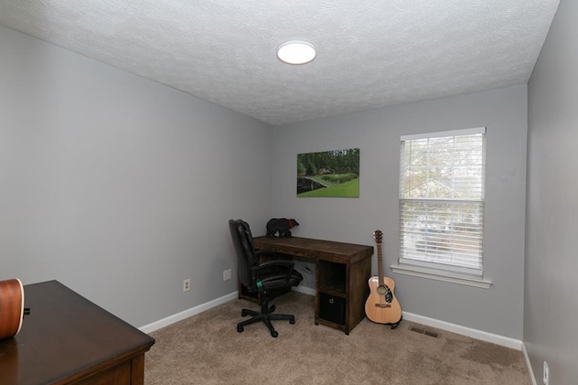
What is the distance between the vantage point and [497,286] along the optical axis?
2523mm

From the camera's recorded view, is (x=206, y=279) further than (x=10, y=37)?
Yes

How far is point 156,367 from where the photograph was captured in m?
2.08

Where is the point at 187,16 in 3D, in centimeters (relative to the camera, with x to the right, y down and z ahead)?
(-58, -100, 159)

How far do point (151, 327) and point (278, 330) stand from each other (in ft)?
3.83

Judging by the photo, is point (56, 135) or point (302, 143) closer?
point (56, 135)

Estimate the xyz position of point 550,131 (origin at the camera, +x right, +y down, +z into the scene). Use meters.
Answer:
(1.51, -0.36, 1.63)

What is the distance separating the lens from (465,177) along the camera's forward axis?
8.80ft

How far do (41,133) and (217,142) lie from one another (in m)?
1.55

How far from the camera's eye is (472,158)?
266 centimetres

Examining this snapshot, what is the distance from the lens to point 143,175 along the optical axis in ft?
8.25

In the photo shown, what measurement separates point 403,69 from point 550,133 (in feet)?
3.43

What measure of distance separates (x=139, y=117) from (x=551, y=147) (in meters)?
2.97

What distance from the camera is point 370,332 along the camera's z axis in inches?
105

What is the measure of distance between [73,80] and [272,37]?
59.9 inches

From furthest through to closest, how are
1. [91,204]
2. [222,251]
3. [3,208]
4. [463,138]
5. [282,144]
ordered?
[282,144] > [222,251] > [463,138] > [91,204] > [3,208]

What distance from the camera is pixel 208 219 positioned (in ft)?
10.2

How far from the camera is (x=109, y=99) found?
228 centimetres

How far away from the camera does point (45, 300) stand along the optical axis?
49.1 inches

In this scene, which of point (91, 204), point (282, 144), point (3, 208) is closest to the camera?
point (3, 208)

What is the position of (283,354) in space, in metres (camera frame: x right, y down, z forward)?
(-0.04, 1.31, 2.29)

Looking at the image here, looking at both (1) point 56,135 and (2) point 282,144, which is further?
(2) point 282,144

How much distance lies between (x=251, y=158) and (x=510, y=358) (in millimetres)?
3220
